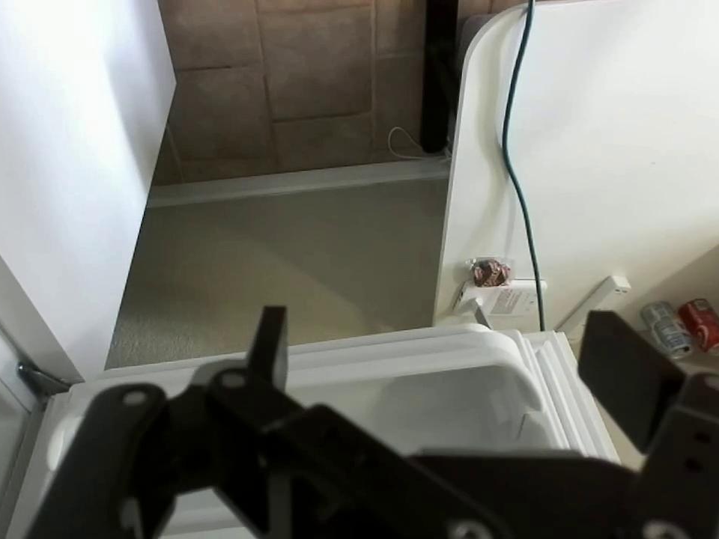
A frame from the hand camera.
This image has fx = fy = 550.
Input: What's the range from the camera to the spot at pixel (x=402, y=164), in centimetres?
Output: The z-distance from the camera to the spot at pixel (x=402, y=164) is 173.6 cm.
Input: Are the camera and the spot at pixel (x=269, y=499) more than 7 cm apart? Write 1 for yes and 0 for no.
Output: 1
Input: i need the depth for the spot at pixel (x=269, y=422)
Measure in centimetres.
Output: Measured from the camera, the spot at pixel (x=269, y=422) is 9.7 cm away.
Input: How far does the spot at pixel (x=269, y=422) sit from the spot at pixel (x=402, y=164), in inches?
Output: From the spot at pixel (x=402, y=164) to the spot at pixel (x=269, y=422) it is 66.3 in.
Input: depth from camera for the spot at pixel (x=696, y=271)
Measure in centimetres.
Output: The camera is separated from the spot at pixel (x=696, y=271) by 117.1 cm.
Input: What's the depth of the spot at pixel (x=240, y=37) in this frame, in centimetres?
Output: The range from the camera to the spot at pixel (x=240, y=37) is 140.4 cm.
